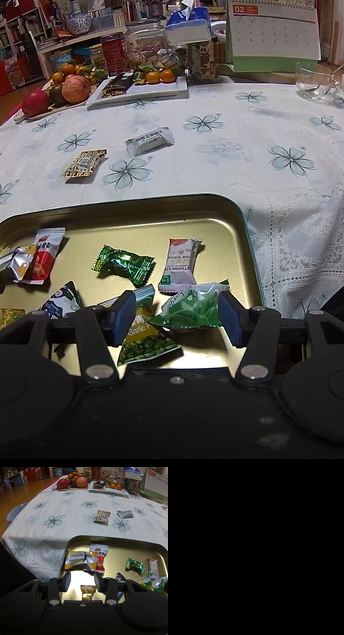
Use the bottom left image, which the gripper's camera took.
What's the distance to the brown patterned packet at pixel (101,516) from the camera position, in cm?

32.2cm

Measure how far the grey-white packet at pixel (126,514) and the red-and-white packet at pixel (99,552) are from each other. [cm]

22.0cm

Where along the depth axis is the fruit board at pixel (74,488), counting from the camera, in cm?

51.0cm

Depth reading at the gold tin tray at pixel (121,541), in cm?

24.6cm

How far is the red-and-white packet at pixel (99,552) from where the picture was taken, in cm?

23.7cm

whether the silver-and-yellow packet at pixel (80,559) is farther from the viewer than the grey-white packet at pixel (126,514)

No

